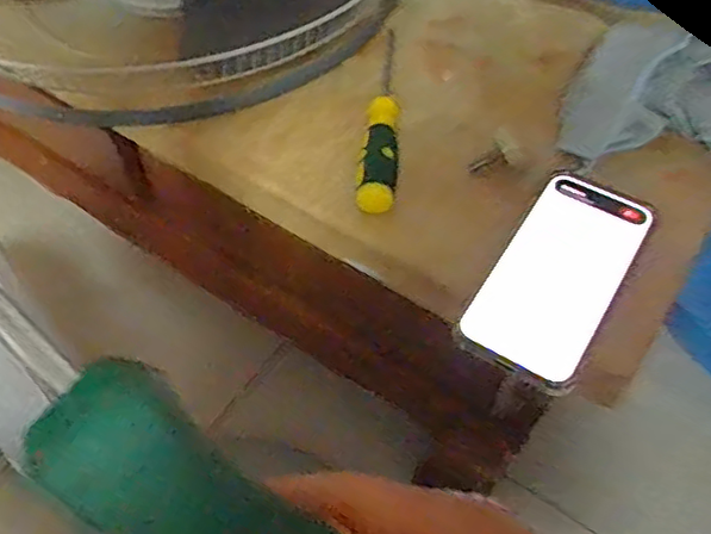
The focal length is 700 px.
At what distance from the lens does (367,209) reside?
0.447 m

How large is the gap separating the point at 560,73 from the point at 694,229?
0.163m

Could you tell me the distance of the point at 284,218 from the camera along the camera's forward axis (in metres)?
0.494

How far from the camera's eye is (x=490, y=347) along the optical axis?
39.7 centimetres

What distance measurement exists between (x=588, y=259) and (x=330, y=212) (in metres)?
0.166

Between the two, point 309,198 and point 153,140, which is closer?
point 309,198

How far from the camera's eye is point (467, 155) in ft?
1.617

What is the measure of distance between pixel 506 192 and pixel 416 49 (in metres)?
0.168

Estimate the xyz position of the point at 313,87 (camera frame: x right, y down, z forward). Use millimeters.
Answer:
(-32, -139, 542)

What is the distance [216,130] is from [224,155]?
0.029 m

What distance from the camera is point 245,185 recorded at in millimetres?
498

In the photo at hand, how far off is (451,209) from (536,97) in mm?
132

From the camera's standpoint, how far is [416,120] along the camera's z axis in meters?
0.516

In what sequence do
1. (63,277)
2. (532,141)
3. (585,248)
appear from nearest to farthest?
(585,248) → (532,141) → (63,277)

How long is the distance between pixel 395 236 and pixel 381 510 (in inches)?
13.72

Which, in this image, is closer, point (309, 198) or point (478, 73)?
point (309, 198)

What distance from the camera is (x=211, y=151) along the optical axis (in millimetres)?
509

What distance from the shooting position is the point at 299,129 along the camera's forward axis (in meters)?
0.513

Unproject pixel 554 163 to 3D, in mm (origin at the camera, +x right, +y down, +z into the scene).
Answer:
(135, -70, 483)

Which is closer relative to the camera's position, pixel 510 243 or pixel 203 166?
pixel 510 243

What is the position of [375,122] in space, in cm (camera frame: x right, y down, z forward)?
(1.4, -10.1, 49.0)

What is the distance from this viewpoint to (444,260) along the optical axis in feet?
1.437

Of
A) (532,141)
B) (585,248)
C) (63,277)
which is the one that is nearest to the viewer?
(585,248)
